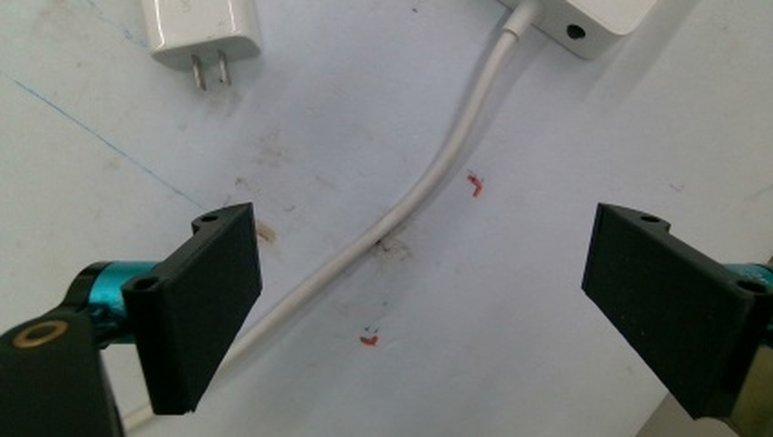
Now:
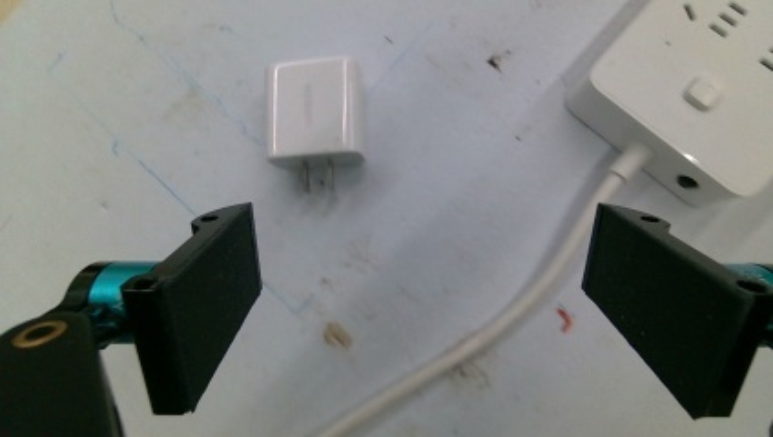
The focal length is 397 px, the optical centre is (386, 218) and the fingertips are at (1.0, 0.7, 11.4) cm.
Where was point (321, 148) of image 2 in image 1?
[206, 35]
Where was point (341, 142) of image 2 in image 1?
[226, 27]
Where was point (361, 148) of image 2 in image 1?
[252, 34]
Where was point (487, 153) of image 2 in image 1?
[385, 30]
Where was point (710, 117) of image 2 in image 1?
out of view
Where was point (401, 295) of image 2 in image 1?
[317, 184]
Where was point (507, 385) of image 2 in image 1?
[428, 252]
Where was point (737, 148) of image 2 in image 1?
out of view
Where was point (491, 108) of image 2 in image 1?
out of view
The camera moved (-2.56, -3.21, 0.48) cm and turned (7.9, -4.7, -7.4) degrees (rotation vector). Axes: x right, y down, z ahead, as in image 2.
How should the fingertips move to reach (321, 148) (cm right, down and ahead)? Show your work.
In image 1: (206, 35)
Lens distortion: small
With the camera's turn undone = (206, 35) rotated by (-7.9, 4.7, 7.4) degrees = (272, 84)
Parallax in y = 84 - 148 = -64 px
Pixels from centre = 84 - 218 = -134 px
Depth = (focal length * move down - pixels from centre * move ahead) / parallax = (397 * (-3.21) - (-134) * 0.48) / (-64) = (-1274.37 - (-64.32)) / (-64) = -1210.05 / (-64) = 18.9 cm
Right of the camera = (x - centre x) * depth / focal length = (321 - 386) * 18.9 / 397 = -3.1 cm
Down from the camera = (y - centre y) * depth / focal length = (148 - 218) * 18.9 / 397 = -3.3 cm
Offset = (right, down, depth) - fingertips = (-3.1, -3.3, 18.9) - (1.0, 0.7, 11.4) = (-4.1, -4.0, 7.5) cm
Between the fingers? no
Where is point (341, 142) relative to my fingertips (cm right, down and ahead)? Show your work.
In image 1: (226, 27)
Lens distortion: small
With the camera's turn undone = (226, 27) rotated by (-7.9, 4.7, 7.4) degrees = (291, 79)
Parallax in y = 79 - 142 = -63 px
Pixels from centre = 79 - 218 = -139 px
Depth = (focal length * move down - pixels from centre * move ahead) / parallax = (397 * (-3.21) - (-139) * 0.48) / (-63) = (-1274.37 - (-66.72)) / (-63) = -1207.65 / (-63) = 19.2 cm
Right of the camera = (x - centre x) * depth / focal length = (341 - 386) * 19.2 / 397 = -2.2 cm
Down from the camera = (y - centre y) * depth / focal length = (142 - 218) * 19.2 / 397 = -3.7 cm
Offset = (right, down, depth) - fingertips = (-2.2, -3.7, 19.2) - (1.0, 0.7, 11.4) = (-3.2, -4.4, 7.8) cm
Between the fingers? no
